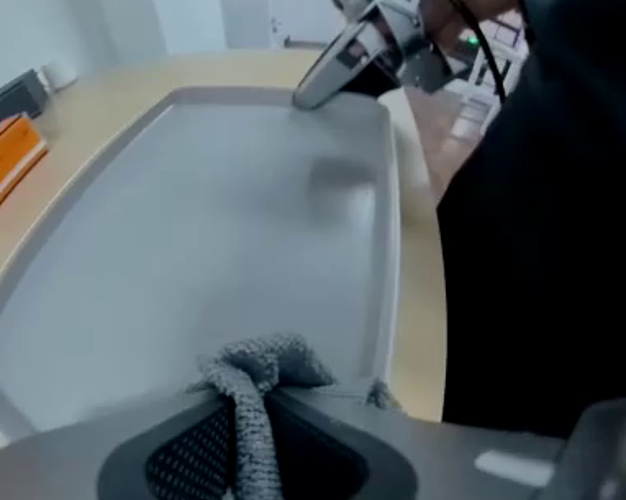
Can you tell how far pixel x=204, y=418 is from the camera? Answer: Pixel x=204, y=418 sits about 2.6 inches away.
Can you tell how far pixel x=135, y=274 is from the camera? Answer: Pixel x=135, y=274 sits about 5.1 inches away.
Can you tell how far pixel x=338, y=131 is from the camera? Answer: Pixel x=338, y=131 sits about 9.2 inches away.
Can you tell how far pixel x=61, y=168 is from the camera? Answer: Pixel x=61, y=168 sits about 8.1 inches away.
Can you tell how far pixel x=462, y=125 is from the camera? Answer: Pixel x=462, y=125 sits about 96.3 inches away.
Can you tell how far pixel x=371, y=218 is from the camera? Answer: Pixel x=371, y=218 sits about 6.9 inches away.
